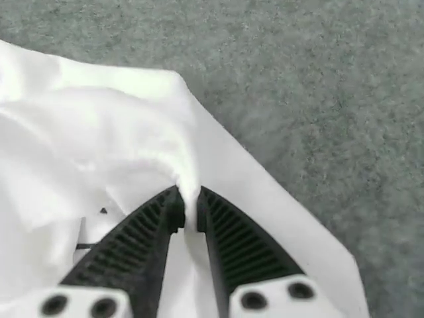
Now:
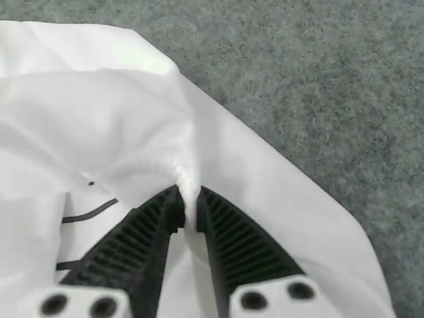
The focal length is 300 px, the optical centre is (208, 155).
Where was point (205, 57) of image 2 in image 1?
[212, 96]
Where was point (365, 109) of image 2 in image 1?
[360, 150]
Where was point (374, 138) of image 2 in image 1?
[367, 179]
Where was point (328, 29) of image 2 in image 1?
[328, 73]
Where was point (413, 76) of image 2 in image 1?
[405, 121]
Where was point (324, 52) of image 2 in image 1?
[323, 95]
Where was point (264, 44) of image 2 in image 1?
[268, 85]
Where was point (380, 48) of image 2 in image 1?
[376, 93]
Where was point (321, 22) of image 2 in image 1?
[322, 66]
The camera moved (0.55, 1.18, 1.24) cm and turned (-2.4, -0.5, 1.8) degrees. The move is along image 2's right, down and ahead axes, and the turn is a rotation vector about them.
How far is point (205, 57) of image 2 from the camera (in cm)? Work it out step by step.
In image 1: (212, 96)
Lens distortion: small
With the camera's turn undone = (212, 96) rotated by (2.4, 0.5, -1.8) degrees = (213, 83)
Disparity in y = 83 − 57 = 26 px
Pixels from centre = 83 − 155 = -72 px
Depth = (focal length × move down − pixels from centre × move ahead) ÷ disparity = (300 × 1.18 − (-72) × 1.24) ÷ 26 = (354 − (-89.28)) ÷ 26 = 443.28 ÷ 26 = 17.0 cm
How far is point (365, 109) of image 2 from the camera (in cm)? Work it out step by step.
In image 1: (360, 150)
Lens distortion: small
With the camera's turn undone = (360, 150) rotated by (2.4, 0.5, -1.8) degrees = (363, 133)
Disparity in y = 133 − 109 = 24 px
Pixels from centre = 133 − 155 = -22 px
Depth = (focal length × move down − pixels from centre × move ahead) ÷ disparity = (300 × 1.18 − (-22) × 1.24) ÷ 24 = (354 − (-27.28)) ÷ 24 = 381.28 ÷ 24 = 15.9 cm
